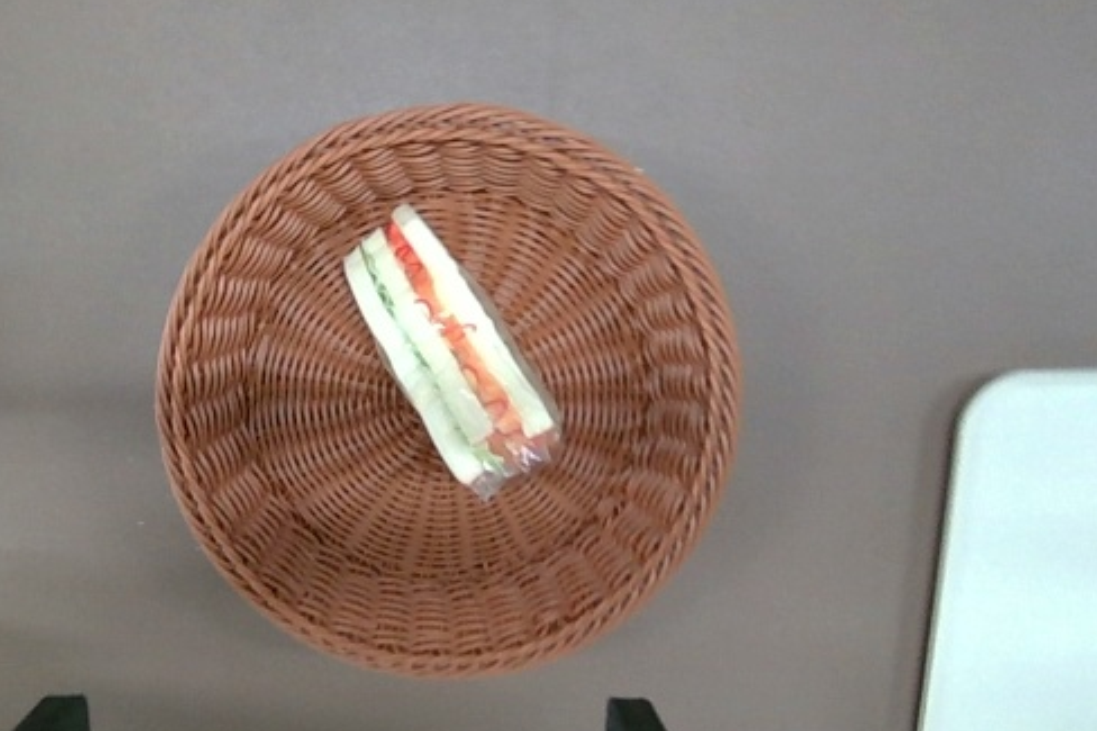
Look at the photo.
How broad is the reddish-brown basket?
~29.1 cm
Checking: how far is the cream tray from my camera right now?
~51.7 cm
